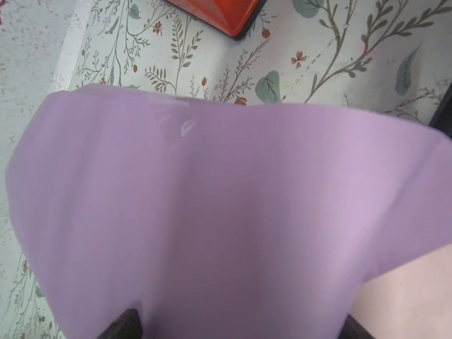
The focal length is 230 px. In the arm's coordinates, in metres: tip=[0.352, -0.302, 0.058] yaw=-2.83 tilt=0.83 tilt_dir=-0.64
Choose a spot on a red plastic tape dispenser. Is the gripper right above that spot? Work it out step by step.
Red plastic tape dispenser: pixel (228, 7)
Going straight down, the gripper lands at: (286, 294)
Offset right in the image ≈ -0.024 m
Offset up in the image ≈ 0.177 m
Image right, in the arm's axes = (cos(yaw), sin(yaw)) = (cos(-2.83), sin(-2.83)) = (-0.952, -0.307)
Image up, in the arm's axes = (-sin(yaw), cos(yaw)) = (0.307, -0.952)
Move = offset right × image right + offset up × image up = -0.024 × (-0.952, -0.307) + 0.177 × (0.307, -0.952) = (0.077, -0.161) m
Target = tip + move = (0.352, -0.302) + (0.077, -0.161) = (0.429, -0.463) m
Length of the move = √(0.077² + (-0.161)²) = 0.178 m
Lined up (within 0.02 m)? 0.178 ≥ 0.02, so no
